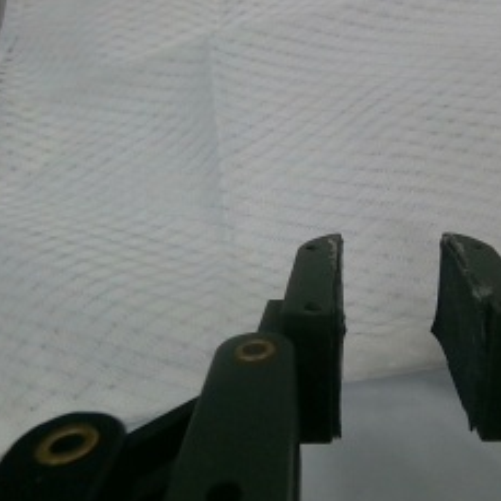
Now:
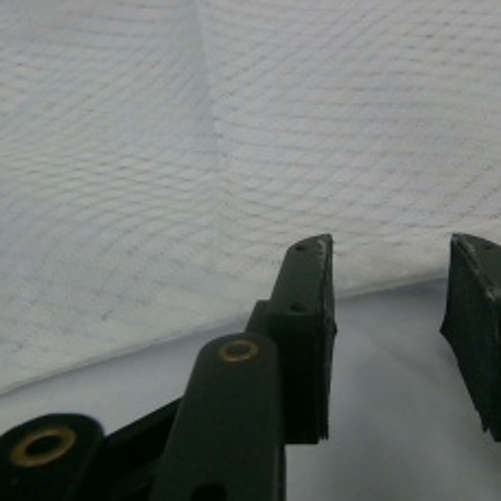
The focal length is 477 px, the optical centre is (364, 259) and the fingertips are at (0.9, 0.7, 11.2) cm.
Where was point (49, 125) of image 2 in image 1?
[70, 186]
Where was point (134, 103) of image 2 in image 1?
[149, 169]
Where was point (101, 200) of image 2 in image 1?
[114, 273]
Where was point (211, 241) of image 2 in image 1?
[212, 324]
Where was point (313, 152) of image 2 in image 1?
[314, 229]
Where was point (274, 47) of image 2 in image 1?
[282, 120]
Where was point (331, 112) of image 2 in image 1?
[333, 190]
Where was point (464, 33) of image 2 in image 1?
[463, 117]
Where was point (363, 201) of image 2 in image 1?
[358, 284]
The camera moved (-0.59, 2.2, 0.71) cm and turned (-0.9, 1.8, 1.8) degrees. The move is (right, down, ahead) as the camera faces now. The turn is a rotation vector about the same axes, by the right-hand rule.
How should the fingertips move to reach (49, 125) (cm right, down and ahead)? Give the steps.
Same point in image 1: (70, 186)
Lens distortion: small
Corrected for the turn = (70, 186) rotated by (0.9, -1.8, -1.8) degrees = (46, 186)
Shift in y = 186 − 125 = 61 px
Pixels from centre = 186 − 259 = -73 px
Depth = (focal length × move down − pixels from centre × move ahead) / shift = (477 × 2.2 − (-73) × 0.71) / 61 = (1049.4 − (-51.83)) / 61 = 1101.23 / 61 = 18.1 cm
Right of the camera = (x − centre x) × depth / focal length = (49 − 364) × 18.1 / 477 = -12.0 cm
Down from the camera = (y − centre y) × depth / focal length = (125 − 259) × 18.1 / 477 = -5.1 cm
From the fingertips = (right, down, depth) − fingertips = (-12.0, -5.1, 18.1) − (0.9, 0.7, 11.2) = (-12.9, -5.8, 6.9) cm
If I closed now, would that point be between the fingertips? no
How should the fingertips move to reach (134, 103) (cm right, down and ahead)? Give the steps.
Same point in image 1: (149, 169)
Lens distortion: small
Corrected for the turn = (149, 169) rotated by (0.9, -1.8, -1.8) degrees = (127, 167)
Shift in y = 167 − 103 = 64 px
Pixels from centre = 167 − 259 = -92 px
Depth = (focal length × move down − pixels from centre × move ahead) / shift = (477 × 2.2 − (-92) × 0.71) / 64 = (1049.4 − (-65.32)) / 64 = 1114.72 / 64 = 17.4 cm
Right of the camera = (x − centre x) × depth / focal length = (134 − 364) × 17.4 / 477 = -8.4 cm
Down from the camera = (y − centre y) × depth / focal length = (103 − 259) × 17.4 / 477 = -5.7 cm
From the fingertips = (right, down, depth) − fingertips = (-8.4, -5.7, 17.4) − (0.9, 0.7, 11.2) = (-9.3, -6.4, 6.2) cm
If I closed now, would that point be between the fingertips? no
